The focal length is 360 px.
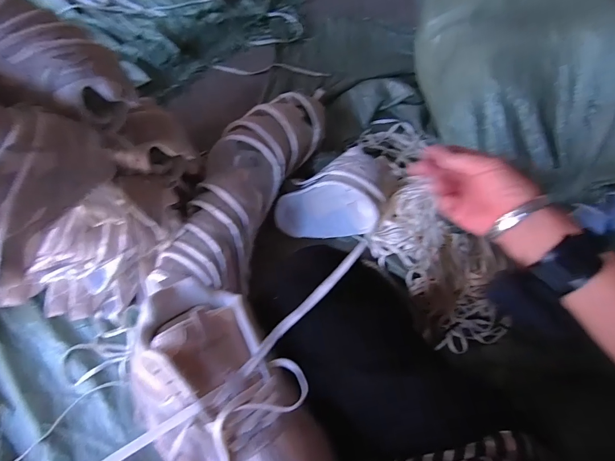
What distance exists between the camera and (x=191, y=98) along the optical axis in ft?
3.156

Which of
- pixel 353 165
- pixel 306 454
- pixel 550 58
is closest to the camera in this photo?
pixel 306 454

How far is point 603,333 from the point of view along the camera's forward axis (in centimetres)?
27.9

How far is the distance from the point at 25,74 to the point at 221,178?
304mm

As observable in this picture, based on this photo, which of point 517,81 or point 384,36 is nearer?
point 517,81

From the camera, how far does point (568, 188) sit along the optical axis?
554 mm

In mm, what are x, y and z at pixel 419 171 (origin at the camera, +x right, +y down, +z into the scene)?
(119, -63, 370)

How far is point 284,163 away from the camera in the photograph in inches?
28.36

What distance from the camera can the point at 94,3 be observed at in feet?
3.398

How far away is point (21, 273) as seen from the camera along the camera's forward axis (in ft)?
1.483

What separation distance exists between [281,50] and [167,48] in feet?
0.961

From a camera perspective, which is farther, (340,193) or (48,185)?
(340,193)

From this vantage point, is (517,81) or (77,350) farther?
(77,350)

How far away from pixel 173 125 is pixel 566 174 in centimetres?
67.2

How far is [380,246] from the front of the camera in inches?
29.87

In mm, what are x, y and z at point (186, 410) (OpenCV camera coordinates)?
(-97, 146, 297)

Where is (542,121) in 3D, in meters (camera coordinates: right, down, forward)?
(0.370, -0.171, 0.539)

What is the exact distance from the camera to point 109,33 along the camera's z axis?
3.200 feet

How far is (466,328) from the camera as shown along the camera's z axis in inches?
28.26

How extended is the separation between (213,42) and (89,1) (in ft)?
1.235

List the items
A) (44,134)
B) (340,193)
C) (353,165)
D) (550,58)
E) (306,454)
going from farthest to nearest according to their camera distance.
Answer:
(340,193) > (353,165) > (550,58) > (44,134) > (306,454)

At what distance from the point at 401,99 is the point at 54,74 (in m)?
0.710

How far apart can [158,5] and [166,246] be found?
0.795 metres
